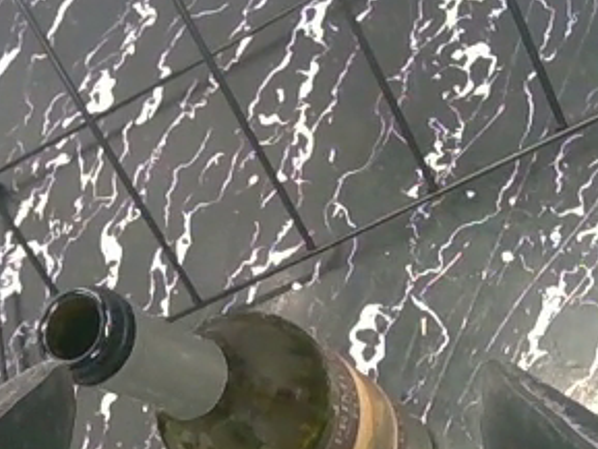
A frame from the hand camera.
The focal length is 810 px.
Relative to the camera, the point at x=236, y=36 sits at a depth of 0.638 m.
The estimated depth of the point at x=168, y=313 from the camera is 0.566 m.
The range from the camera to the point at x=495, y=280 is 0.487 m.
The point at x=336, y=181 lies at roughly 0.555 m from the camera.
Comparing how far the point at x=36, y=435 and the point at x=586, y=226 are from the camera, the nearer is the point at x=36, y=435.
